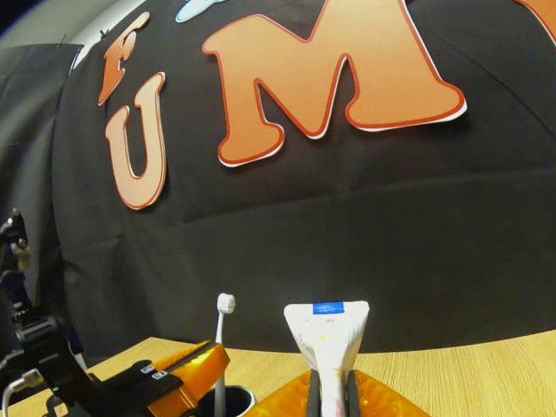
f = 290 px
Question: Distance of the white soft toothpaste tube at <327, 343> from the lens? Give it in meters.
Answer: Roughly 0.129 m

Question: I need to know which of point <307, 68> and point <211, 102> is farther from the camera.
Answer: Point <211, 102>

Question: Could you estimate how far point <323, 346> is from the camera? Give it in meters.
Answer: Roughly 0.128 m

Question: Tell me how far it is between point <307, 68> and the white soft toothpaste tube at <327, 343>. Give it in meters.
Answer: Roughly 0.380 m

Question: I want to know how far point <453, 52> is from the camera. Give it in meters.
Answer: Roughly 0.260 m

Question: closer one? point <486, 350> / point <192, 208>
Answer: Point <486, 350>

Question: What distance separates point <225, 143> from the camera? Give it in meters.
Answer: Roughly 0.441 m

